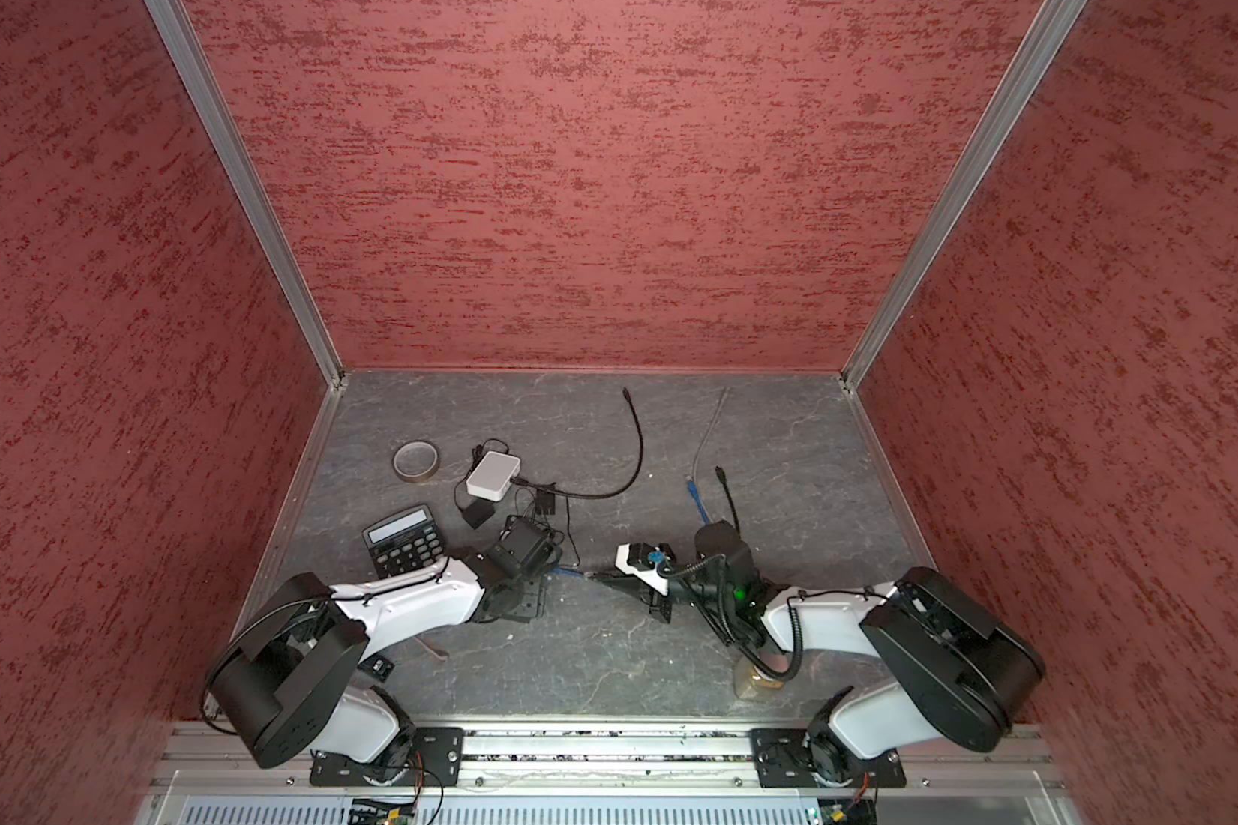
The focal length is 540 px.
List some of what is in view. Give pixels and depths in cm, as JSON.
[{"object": "black power adapter with cable", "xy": [477, 514], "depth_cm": 99.0}, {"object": "brown tape roll", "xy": [415, 460], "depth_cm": 108.4}, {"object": "white slotted cable duct", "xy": [440, 818], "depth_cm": 71.2}]
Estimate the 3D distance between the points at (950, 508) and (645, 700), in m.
0.642
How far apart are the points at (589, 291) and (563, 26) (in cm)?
45.4
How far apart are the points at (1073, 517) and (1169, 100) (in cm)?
50.8
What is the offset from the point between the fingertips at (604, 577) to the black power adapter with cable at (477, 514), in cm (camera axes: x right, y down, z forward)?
-22.1, -7.1, 15.5
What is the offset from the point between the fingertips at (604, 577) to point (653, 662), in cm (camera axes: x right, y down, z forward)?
7.7, 13.4, 0.5
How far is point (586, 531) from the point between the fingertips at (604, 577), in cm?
15.4
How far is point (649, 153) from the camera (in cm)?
88.6
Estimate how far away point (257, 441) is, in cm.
98.0
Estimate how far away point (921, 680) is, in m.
0.471
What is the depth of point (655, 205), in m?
0.954
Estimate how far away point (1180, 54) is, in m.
0.609
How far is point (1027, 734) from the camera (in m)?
0.790
